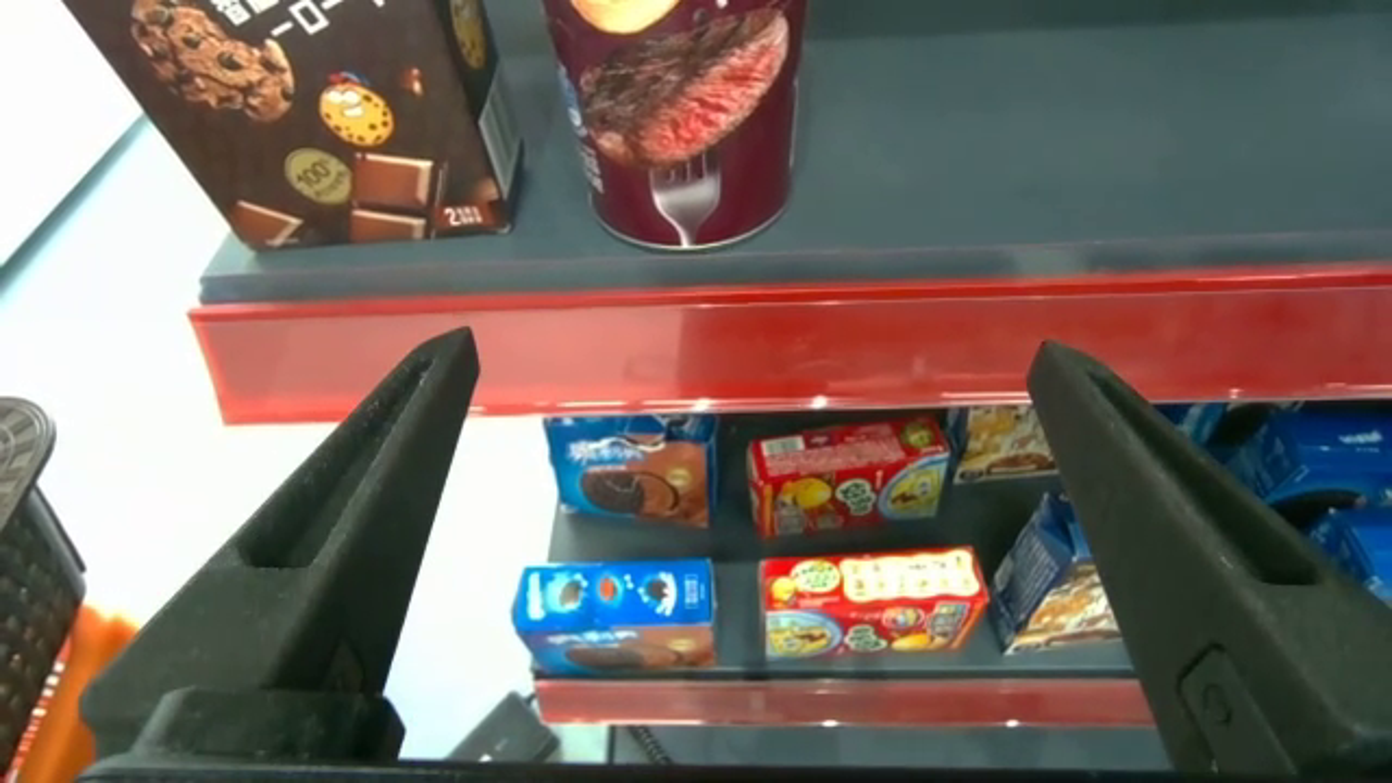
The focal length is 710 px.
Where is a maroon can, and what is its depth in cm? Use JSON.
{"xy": [679, 66], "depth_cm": 17.1}
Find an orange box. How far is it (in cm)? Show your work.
Pixel: (897, 601)
Edges: (764, 610), (986, 596)
Apparent span = sqrt((986 - 764)^2 + (610 - 596)^2) = 222 px
Real span: about 14.8 cm
Distance from the camera = focal length * real span / apparent span = 710 * 14.8 / 222 = 47.3 cm
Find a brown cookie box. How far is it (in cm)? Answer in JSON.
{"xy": [327, 105], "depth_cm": 18.8}
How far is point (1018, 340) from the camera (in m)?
0.210
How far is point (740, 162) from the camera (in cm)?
19.4
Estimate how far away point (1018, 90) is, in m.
0.256
